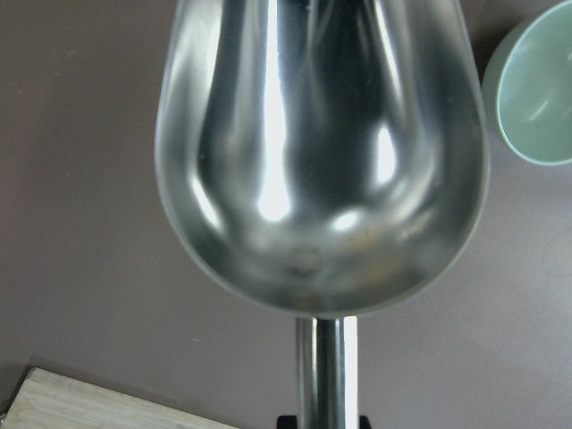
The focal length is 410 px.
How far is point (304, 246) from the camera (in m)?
0.127
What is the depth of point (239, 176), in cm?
12.8
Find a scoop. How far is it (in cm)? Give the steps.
Location: (323, 161)
Edges: (167, 214), (477, 214)
Span in pixels = 477 - 167 = 310 px
Real span: about 10.6 cm
Distance from the camera = focal length * real span / span in pixels = 410 * 10.6 / 310 = 14.0 cm
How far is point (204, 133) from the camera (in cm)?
12.8
